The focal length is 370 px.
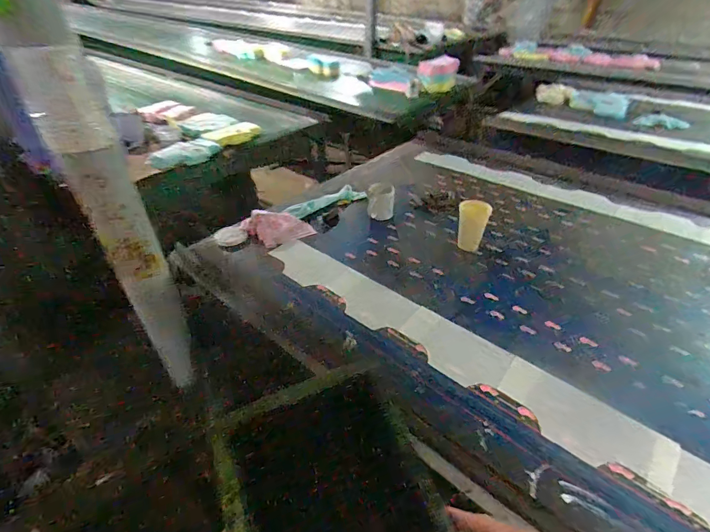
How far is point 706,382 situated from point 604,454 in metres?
0.348

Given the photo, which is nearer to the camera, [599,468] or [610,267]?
[599,468]

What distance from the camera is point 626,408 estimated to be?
758 mm

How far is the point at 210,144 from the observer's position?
1744mm

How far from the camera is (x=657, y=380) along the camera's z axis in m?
0.751

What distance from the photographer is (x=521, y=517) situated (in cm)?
56.9

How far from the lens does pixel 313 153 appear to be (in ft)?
8.914

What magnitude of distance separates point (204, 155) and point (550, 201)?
1.492 m

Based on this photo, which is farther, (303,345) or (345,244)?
(345,244)

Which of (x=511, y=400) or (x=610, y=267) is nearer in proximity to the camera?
(x=511, y=400)

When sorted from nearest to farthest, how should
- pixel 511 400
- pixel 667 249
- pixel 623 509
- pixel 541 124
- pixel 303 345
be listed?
1. pixel 623 509
2. pixel 511 400
3. pixel 303 345
4. pixel 667 249
5. pixel 541 124

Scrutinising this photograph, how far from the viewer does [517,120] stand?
2239 millimetres

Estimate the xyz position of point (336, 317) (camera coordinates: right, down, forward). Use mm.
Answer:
(-44, 124, 880)

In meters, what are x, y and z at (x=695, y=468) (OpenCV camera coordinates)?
(0.570, 0.339, 0.617)

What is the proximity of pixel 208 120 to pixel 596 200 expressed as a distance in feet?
6.521

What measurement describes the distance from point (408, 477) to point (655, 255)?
96.8 cm

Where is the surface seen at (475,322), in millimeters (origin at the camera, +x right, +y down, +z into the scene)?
(292, 138, 897)

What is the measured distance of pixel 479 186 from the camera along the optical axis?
59.25 inches

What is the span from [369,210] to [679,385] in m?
0.885

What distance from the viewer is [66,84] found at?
679 mm

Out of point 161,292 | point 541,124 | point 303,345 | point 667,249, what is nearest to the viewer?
point 303,345

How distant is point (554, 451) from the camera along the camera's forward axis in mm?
635

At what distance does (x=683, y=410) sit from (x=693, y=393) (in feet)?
0.319
